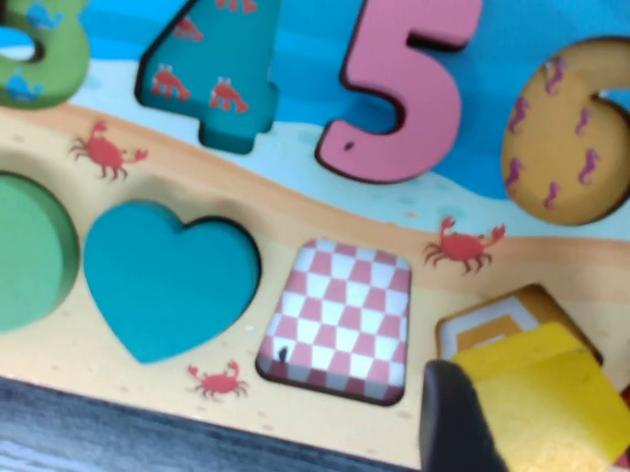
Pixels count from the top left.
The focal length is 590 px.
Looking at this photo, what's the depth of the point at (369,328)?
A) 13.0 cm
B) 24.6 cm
A) 13.0 cm
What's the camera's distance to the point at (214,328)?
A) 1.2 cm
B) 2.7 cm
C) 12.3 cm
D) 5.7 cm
C) 12.3 cm
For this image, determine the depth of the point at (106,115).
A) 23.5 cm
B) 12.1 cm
B) 12.1 cm
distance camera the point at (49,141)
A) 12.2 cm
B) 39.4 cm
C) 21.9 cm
A) 12.2 cm
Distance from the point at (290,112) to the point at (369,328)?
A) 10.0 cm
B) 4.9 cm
B) 4.9 cm
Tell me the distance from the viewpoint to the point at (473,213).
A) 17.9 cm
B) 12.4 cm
B) 12.4 cm
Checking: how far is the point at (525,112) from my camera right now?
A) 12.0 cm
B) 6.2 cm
A) 12.0 cm
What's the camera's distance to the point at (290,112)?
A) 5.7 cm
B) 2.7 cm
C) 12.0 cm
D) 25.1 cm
C) 12.0 cm
